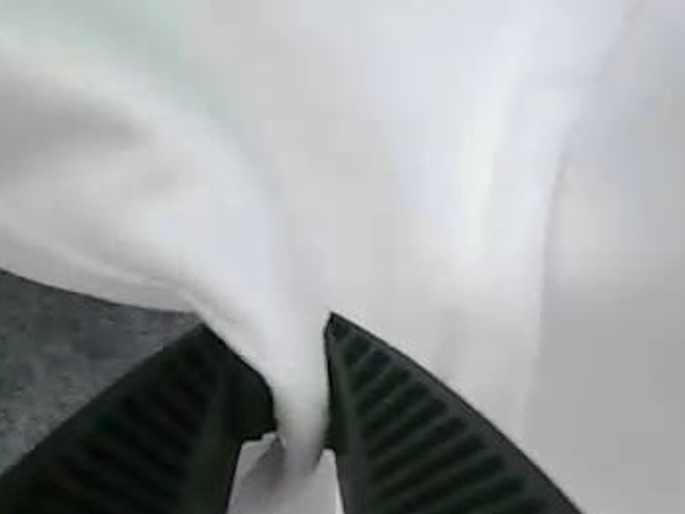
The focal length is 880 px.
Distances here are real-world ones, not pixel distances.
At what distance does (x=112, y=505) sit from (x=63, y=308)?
89 mm

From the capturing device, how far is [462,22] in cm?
13.7

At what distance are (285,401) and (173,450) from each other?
0.025 meters

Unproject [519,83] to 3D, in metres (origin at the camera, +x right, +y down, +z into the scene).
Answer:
(0.029, -0.028, 0.141)

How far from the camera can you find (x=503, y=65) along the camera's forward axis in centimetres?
14.0

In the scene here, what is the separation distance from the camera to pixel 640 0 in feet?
0.449

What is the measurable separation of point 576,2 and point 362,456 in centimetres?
7.9

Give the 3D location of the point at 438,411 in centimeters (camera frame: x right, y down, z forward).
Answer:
(1.2, 1.9, 10.9)

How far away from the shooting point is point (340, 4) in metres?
0.136

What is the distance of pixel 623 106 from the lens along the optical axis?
0.472ft

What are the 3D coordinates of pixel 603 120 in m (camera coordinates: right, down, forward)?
(0.043, -0.023, 0.145)

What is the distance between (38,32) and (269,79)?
0.035m

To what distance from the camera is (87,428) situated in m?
0.101

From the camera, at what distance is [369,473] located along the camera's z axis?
0.101m

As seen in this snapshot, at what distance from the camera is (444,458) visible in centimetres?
10.2

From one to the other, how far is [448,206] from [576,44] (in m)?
0.034

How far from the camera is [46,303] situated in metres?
0.174

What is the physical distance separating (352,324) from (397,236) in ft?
0.082
